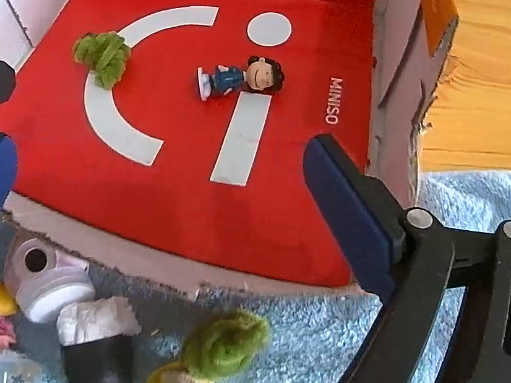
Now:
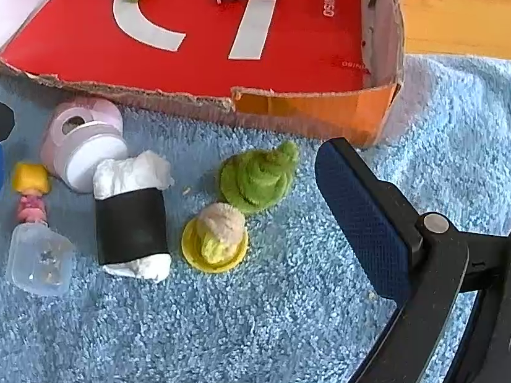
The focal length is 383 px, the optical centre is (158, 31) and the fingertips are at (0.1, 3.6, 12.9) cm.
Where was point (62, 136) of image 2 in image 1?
[24, 271]
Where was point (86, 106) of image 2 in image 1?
[48, 244]
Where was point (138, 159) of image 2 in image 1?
[103, 307]
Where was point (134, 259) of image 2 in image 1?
out of view
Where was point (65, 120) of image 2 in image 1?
[28, 250]
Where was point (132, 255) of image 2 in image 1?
out of view
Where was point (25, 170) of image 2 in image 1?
out of view
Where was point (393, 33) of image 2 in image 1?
[406, 172]
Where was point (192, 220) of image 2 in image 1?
[156, 371]
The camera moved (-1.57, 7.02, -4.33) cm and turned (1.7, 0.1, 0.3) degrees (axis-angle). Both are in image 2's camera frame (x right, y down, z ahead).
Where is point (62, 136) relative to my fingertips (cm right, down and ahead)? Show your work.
Same point in image 1: (24, 271)
Lens distortion: too large to triangulate
Estimated depth ~ 19.5 cm
Right of the camera ~ -5.1 cm
Down from the camera ~ 5.6 cm
From the fingertips = (right, down, depth) - fingertips = (-5.1, 5.6, 19.5) - (0.1, 3.6, 12.9) = (-5.2, 2.0, 6.6) cm
Would closing now pinch that exact spot? no
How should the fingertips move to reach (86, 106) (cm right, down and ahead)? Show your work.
Same point in image 1: (48, 244)
Lens distortion: too large to triangulate
Estimated depth ~ 21.2 cm
Right of the camera ~ -4.1 cm
Down from the camera ~ 4.3 cm
From the fingertips = (right, down, depth) - fingertips = (-4.1, 4.3, 21.2) - (0.1, 3.6, 12.9) = (-4.2, 0.7, 8.3) cm
Would closing now pinch that exact spot? no
